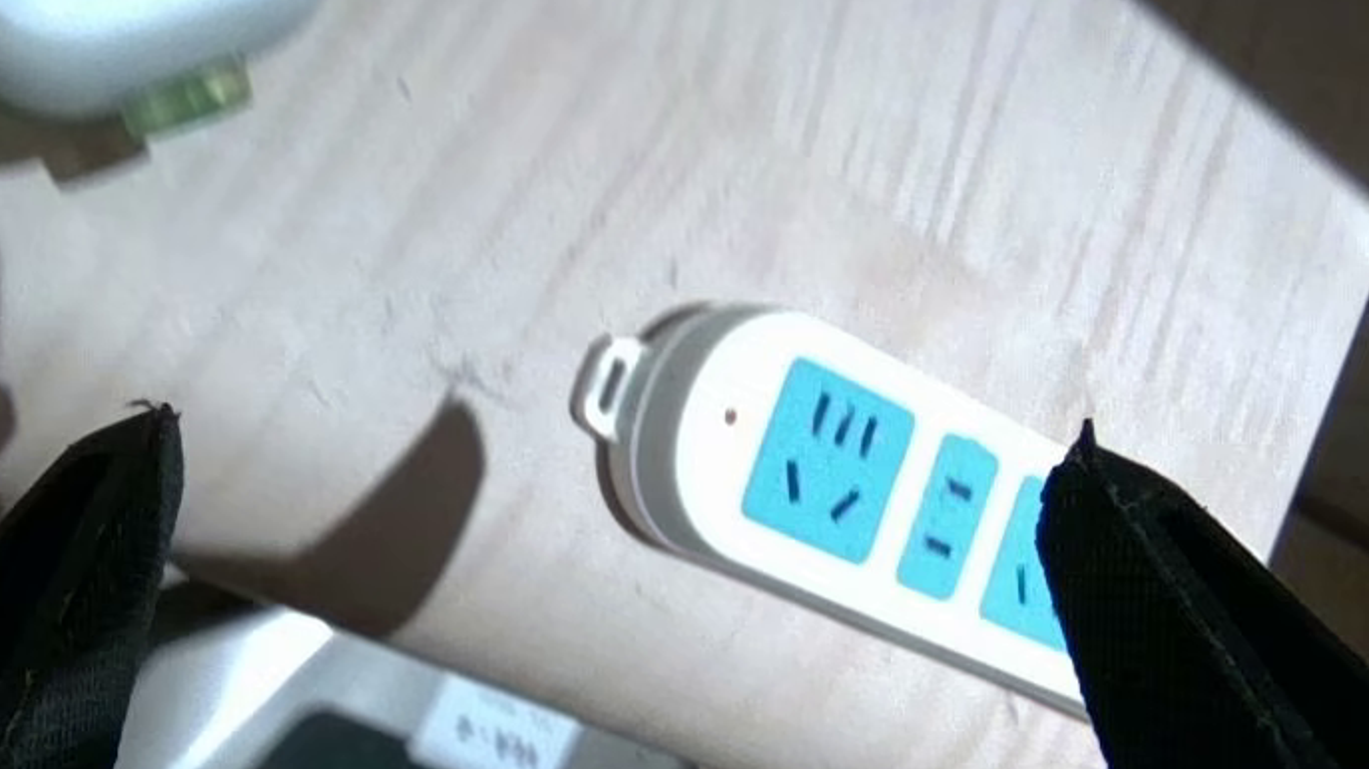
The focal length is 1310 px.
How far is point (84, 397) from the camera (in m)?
0.230
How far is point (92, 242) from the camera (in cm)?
22.5
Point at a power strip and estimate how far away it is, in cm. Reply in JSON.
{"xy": [821, 475], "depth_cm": 25.6}
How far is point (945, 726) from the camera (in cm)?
32.3
